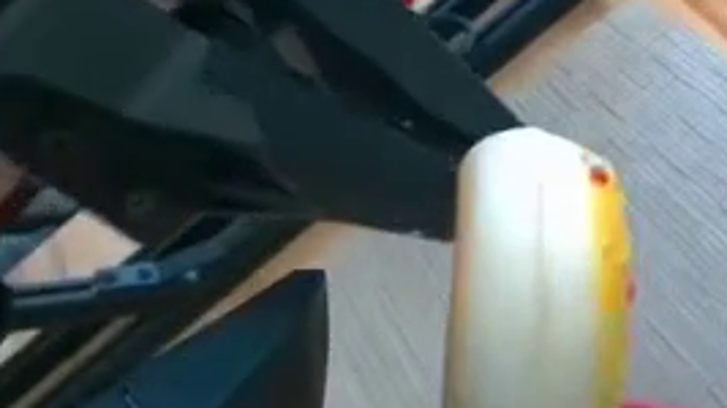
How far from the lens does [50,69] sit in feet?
0.412

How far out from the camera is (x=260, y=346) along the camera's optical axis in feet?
0.274

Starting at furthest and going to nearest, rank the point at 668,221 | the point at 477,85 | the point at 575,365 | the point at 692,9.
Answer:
the point at 692,9 → the point at 668,221 → the point at 477,85 → the point at 575,365

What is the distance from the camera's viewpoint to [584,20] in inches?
20.51

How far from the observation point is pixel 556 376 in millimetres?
94

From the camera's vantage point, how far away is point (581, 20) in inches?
20.57

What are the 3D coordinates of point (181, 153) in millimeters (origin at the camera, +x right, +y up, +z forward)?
(-29, 8, 145)

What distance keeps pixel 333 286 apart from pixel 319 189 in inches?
15.94

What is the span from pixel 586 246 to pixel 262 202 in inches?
2.67

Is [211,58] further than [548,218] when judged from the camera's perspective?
Yes

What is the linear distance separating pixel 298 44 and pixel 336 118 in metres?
0.022

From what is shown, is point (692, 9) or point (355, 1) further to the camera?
point (692, 9)

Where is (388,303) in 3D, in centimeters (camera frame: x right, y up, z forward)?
(1.5, -5.5, 49.9)

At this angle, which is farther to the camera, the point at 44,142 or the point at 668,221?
the point at 668,221

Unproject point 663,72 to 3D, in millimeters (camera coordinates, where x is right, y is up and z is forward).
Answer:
(163, 72, 465)

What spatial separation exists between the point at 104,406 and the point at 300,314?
0.077 ft

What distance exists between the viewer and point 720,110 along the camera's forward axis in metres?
0.432

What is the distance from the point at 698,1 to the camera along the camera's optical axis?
1.563 ft

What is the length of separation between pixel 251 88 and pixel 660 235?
1.087 ft

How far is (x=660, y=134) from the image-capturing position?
446mm

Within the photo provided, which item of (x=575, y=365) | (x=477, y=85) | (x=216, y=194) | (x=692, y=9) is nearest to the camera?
(x=575, y=365)

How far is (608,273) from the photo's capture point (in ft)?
0.315

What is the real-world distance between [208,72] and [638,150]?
1.182 feet
